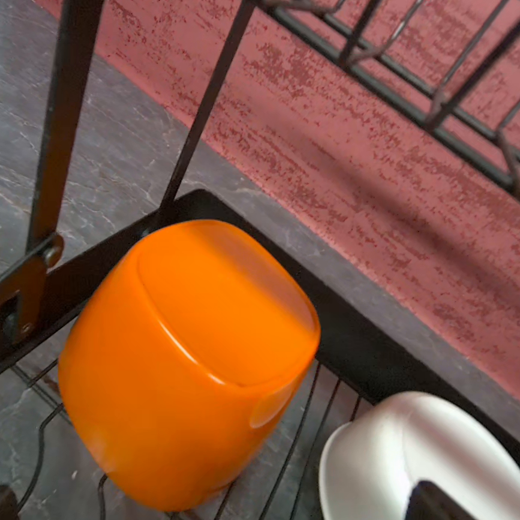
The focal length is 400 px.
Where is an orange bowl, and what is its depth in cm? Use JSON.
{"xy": [192, 345], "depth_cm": 14.6}
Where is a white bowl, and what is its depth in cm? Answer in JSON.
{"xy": [415, 440], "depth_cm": 20.1}
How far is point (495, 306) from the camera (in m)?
0.419
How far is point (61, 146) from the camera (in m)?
0.117
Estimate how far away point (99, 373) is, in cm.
16.4
